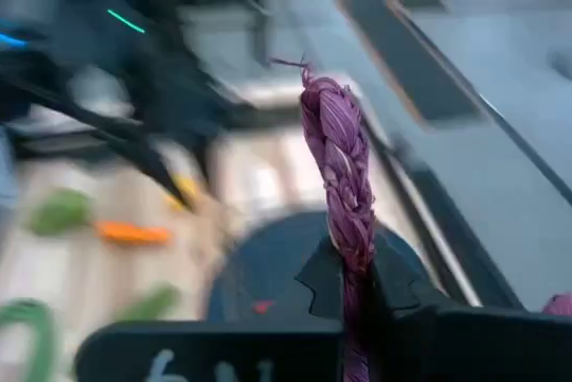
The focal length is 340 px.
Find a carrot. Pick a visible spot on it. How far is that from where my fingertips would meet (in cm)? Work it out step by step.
Where the fingertips would meet: pixel (339, 251), depth ≈ 10.9 cm
Carrot: pixel (124, 232), depth ≈ 58.8 cm
Ahead = object depth - fingertip depth = 58.8 - 10.9 = 47.9 cm
Right of the fingertips ≈ -32.4 cm
Down from the fingertips ≈ 5.0 cm
Total distance = √(ahead² + right² + down²) = √(47.9² + (-32.4)² + 5.0²) = 58.0 cm
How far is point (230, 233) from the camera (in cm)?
61.9
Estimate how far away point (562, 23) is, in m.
3.36
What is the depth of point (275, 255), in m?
0.59
